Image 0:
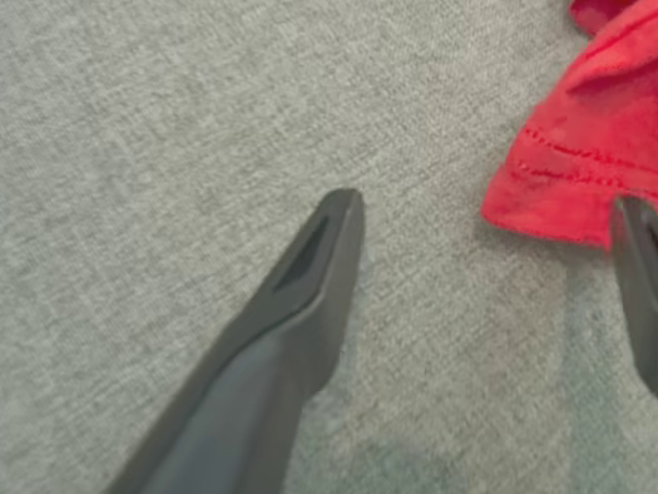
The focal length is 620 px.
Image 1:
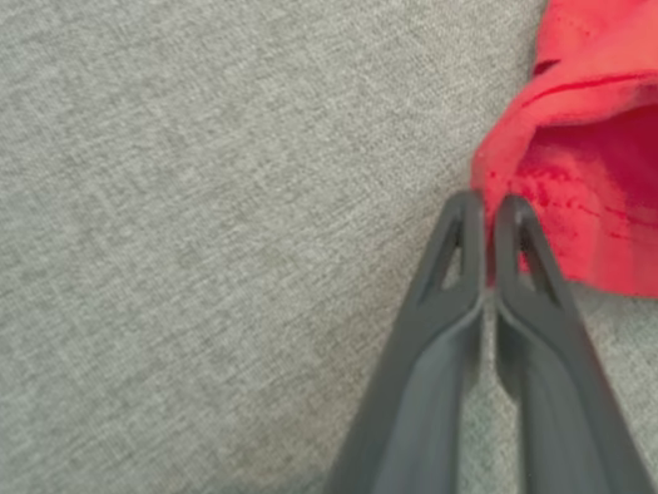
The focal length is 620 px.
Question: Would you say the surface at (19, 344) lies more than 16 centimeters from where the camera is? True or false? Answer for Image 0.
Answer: False

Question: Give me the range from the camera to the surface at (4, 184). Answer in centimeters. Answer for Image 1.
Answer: 11.8 centimeters

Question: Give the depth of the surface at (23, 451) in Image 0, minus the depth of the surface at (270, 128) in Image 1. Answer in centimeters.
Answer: -2.2 centimeters

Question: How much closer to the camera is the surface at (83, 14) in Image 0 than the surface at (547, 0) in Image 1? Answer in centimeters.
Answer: 2.4 centimeters

